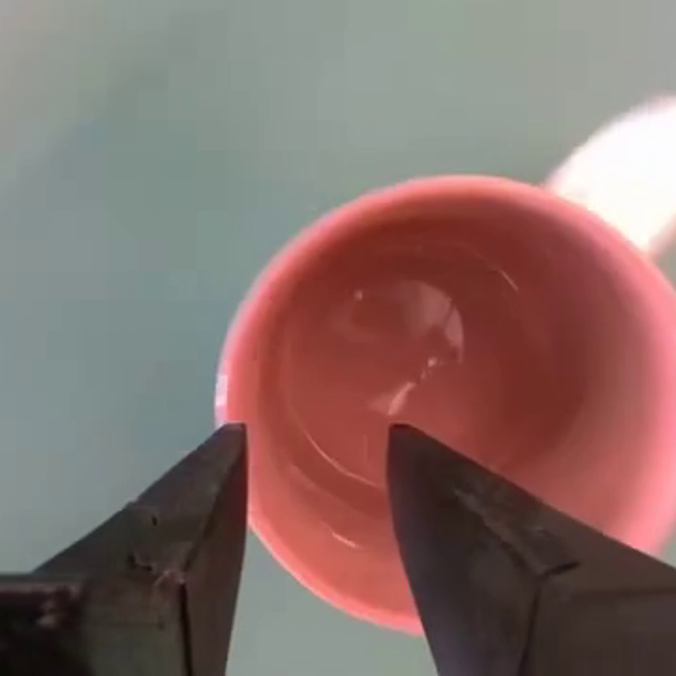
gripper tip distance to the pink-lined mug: 0.092 meters.
